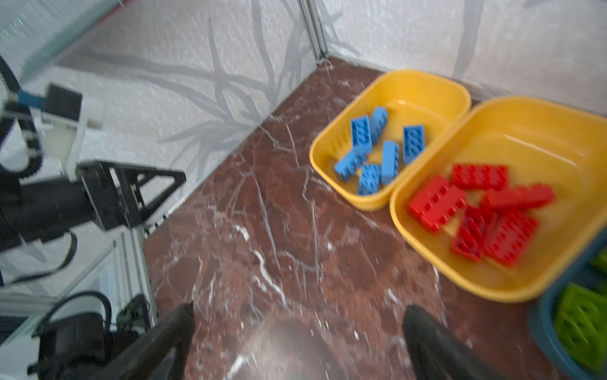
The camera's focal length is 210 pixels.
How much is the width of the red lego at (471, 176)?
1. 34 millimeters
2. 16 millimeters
1
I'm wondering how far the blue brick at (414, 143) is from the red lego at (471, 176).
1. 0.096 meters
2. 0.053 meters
1
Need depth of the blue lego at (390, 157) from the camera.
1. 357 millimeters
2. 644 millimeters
1
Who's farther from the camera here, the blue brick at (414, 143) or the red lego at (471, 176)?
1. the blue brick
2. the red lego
1
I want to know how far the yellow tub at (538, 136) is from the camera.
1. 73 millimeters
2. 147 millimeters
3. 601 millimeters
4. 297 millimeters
4
